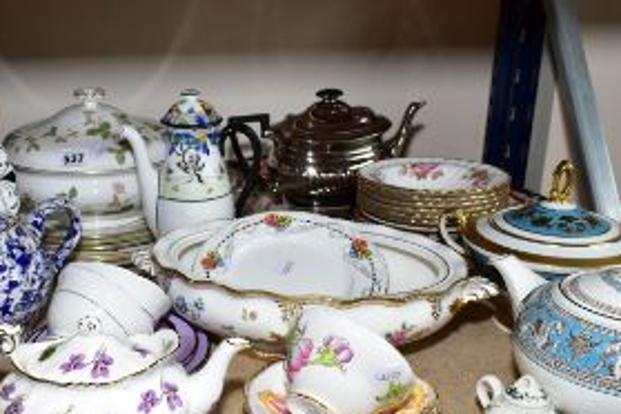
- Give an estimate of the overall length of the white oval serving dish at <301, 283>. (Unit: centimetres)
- 31.9 centimetres.
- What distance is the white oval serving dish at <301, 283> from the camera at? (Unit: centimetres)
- 121.4 centimetres.
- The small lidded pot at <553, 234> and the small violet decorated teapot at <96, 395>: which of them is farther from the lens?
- The small lidded pot.
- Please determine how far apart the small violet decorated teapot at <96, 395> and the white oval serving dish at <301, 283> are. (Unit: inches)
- 11.5 inches.
